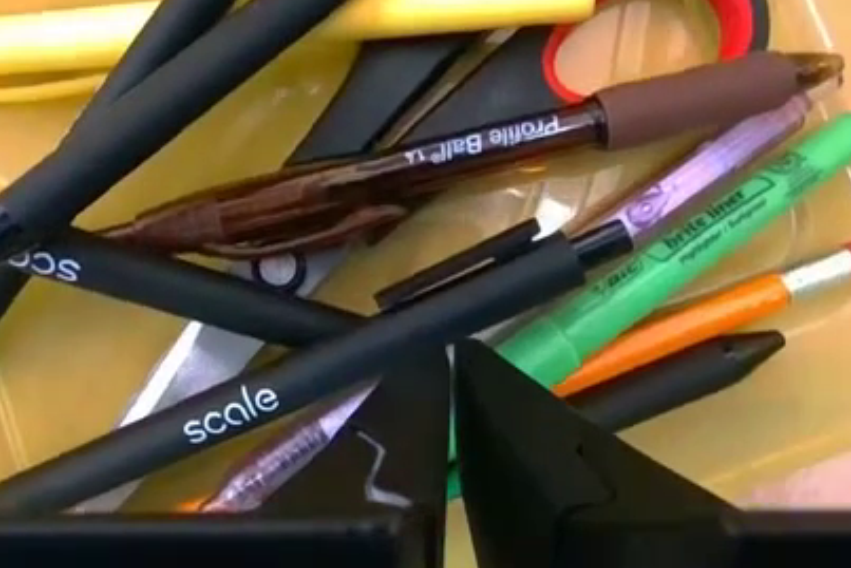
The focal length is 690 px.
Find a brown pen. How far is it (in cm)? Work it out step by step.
Pixel: (292, 210)
Opposite edges: (149, 248), (839, 72)
Span in pixels = √((839 - 149)² + (248 - 72)²) = 712 px
Real span ≈ 14.1 cm
Depth = focal length × real span / span in pixels = 690 × 14.1 / 712 = 13.7 cm
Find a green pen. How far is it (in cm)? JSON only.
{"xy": [556, 343], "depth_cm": 13.2}
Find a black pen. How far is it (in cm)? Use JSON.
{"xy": [199, 79], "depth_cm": 11.4}
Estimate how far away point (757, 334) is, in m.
0.14
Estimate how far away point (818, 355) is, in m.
0.14
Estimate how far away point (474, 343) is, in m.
0.10
